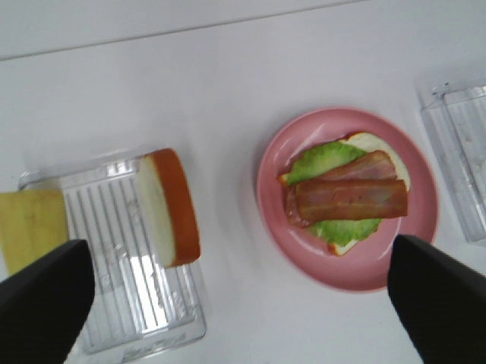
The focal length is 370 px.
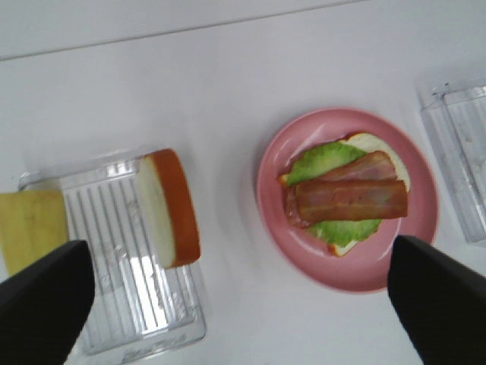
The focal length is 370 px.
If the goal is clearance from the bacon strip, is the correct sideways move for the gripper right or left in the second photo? left
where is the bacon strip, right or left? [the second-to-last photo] right
